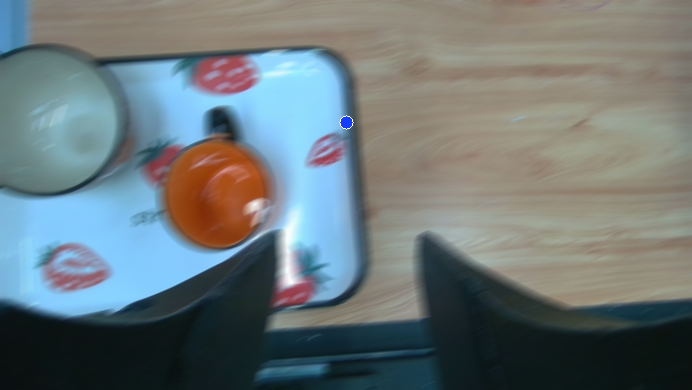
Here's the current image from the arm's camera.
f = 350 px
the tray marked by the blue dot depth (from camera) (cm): 37.1
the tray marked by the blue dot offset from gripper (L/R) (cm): 0.6 left
